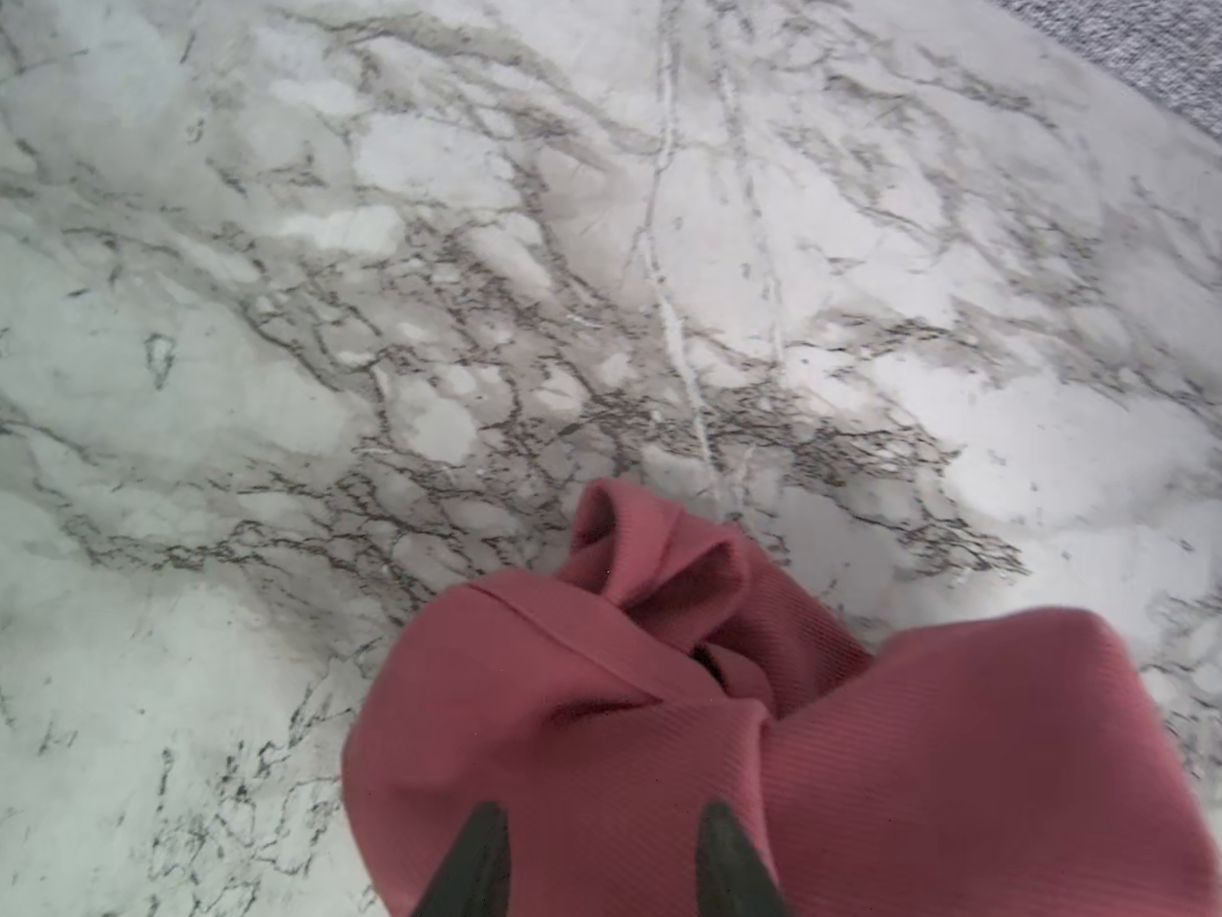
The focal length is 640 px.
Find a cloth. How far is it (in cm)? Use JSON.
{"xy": [956, 785], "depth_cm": 12.1}
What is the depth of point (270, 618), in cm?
18.4
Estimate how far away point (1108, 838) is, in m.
0.107
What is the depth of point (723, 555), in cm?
19.0
